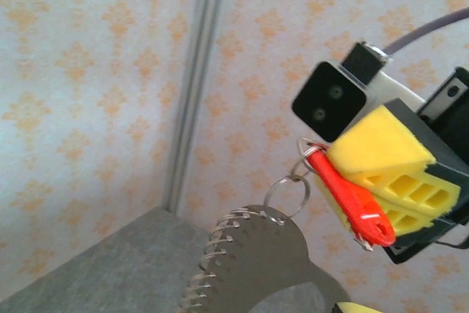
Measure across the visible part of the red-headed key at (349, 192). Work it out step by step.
Actual size ≈ 4.4 cm
Edges: (323, 151), (384, 246)
Size in the image = √((384 − 323)² + (246 − 151)²) = 113 px
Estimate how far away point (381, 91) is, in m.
0.21
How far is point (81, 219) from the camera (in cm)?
57.7
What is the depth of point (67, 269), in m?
0.57
